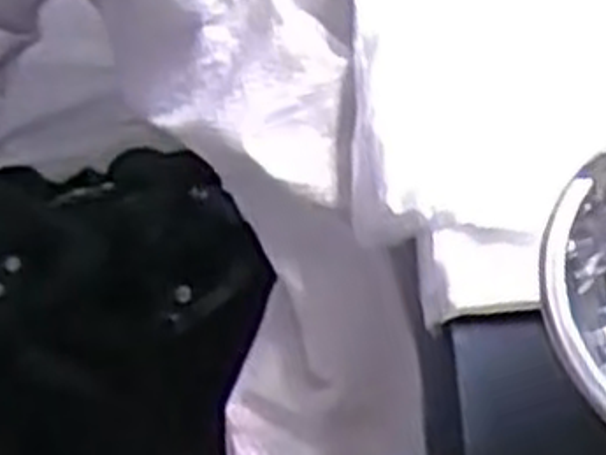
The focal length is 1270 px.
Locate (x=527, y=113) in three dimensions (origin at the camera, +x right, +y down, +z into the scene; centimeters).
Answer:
(15.8, -8.0, 88.2)

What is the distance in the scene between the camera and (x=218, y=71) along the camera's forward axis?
1.741ft

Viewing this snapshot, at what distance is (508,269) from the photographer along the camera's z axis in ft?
1.361

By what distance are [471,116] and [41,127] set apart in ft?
0.903

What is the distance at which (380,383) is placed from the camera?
481 millimetres

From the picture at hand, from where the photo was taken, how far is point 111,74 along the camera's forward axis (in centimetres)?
82.9

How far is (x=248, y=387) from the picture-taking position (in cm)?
51.1

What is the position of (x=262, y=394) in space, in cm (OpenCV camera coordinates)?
(-1.5, 6.4, 50.8)

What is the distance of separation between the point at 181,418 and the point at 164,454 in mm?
25

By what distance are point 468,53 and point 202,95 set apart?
0.306 meters

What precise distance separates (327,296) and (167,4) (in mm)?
151

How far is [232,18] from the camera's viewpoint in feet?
1.760

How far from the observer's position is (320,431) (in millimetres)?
492

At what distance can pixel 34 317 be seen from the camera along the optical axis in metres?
0.768

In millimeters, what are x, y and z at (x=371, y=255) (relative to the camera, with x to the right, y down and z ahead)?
(26, 11, 483)

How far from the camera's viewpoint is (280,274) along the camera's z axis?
0.523m

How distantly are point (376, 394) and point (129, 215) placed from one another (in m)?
0.352
